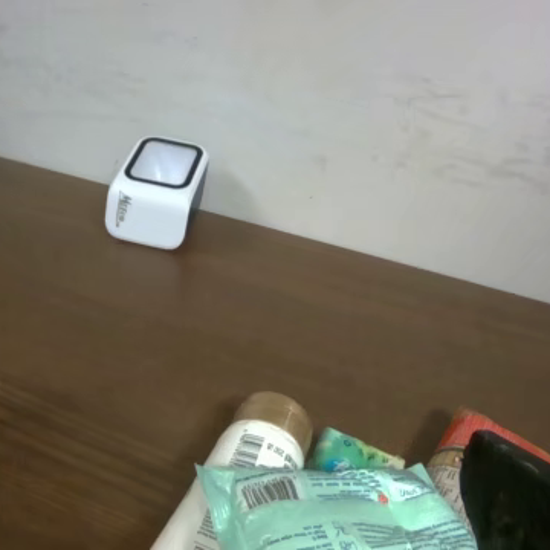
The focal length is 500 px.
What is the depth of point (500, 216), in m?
0.56
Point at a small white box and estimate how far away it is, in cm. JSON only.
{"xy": [158, 184], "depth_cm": 53.8}
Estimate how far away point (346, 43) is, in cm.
53.1
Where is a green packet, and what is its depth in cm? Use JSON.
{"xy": [280, 509], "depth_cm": 20.2}
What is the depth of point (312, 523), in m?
0.20
